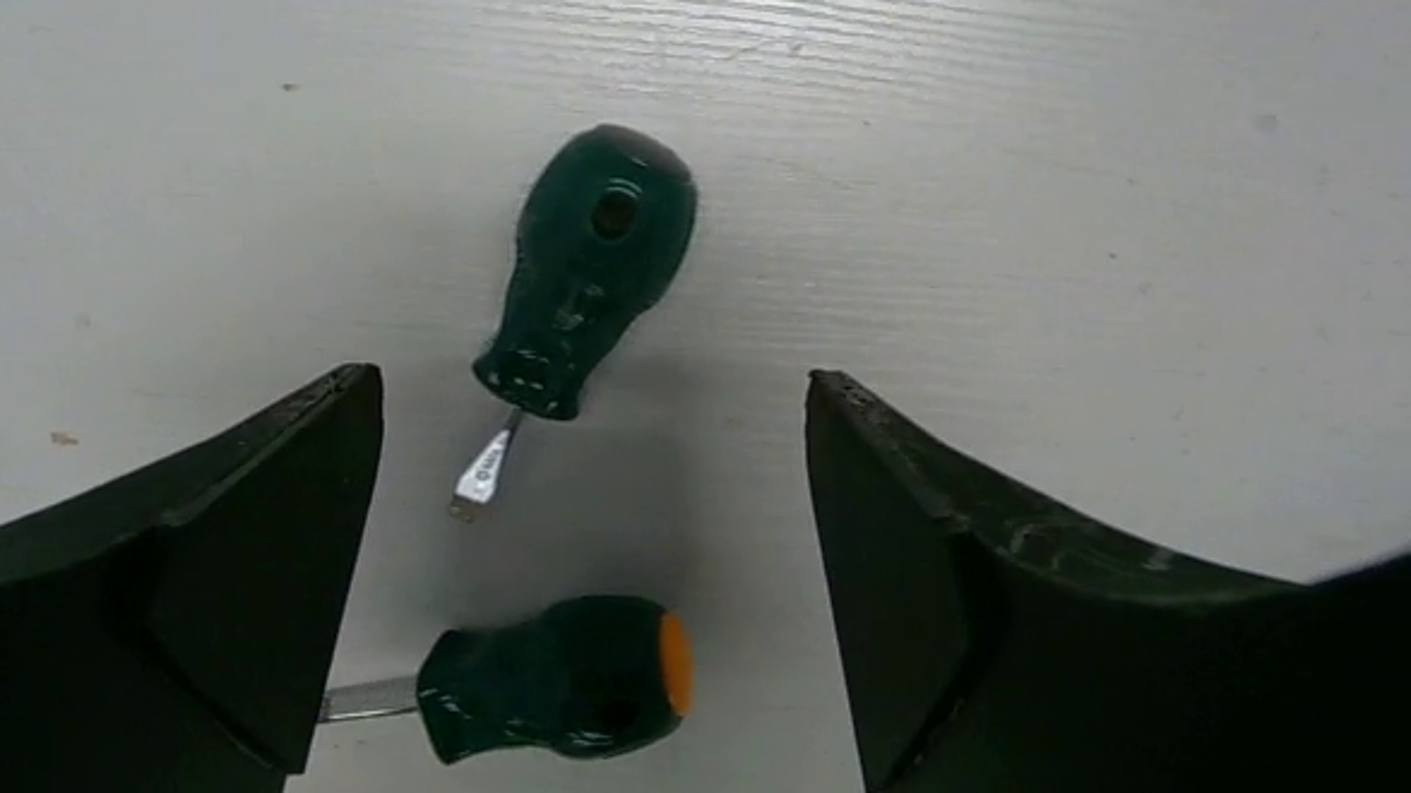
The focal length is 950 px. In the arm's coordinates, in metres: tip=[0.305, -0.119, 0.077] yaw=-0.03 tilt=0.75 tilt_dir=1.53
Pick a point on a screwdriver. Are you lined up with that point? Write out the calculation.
Screwdriver: at (606, 219)
Going straight down, the gripper lands at: (595, 339)
Gap right in the image ≈ 0.002 m
Gap up in the image ≈ 0.024 m
Image right, in the arm's axes = (cos(yaw), sin(yaw)) = (cos(-0.03), sin(-0.03)) = (1.000, -0.030)
Image up, in the arm's axes = (-sin(yaw), cos(yaw)) = (0.030, 1.000)
Move = gap right * image right + gap up * image up = 0.002 * (1.000, -0.030) + 0.024 * (0.030, 1.000) = (0.003, 0.024) m
Goal = tip + move = (0.305, -0.119) + (0.003, 0.024) = (0.308, -0.095) m
Length of the move = sqrt(0.003^2 + 0.024^2) = 0.024 m
Lined up (within 0.02 m)? 0.024 >= 0.02, so no
